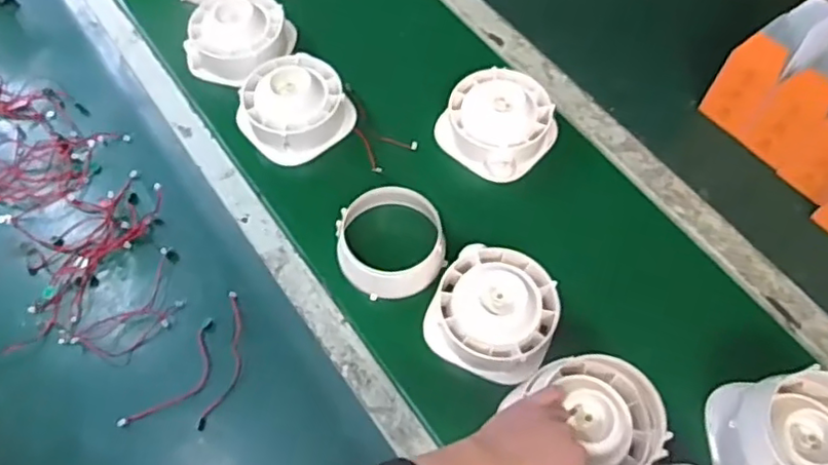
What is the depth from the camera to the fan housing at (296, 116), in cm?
85.3
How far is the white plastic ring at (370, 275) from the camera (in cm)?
76.4
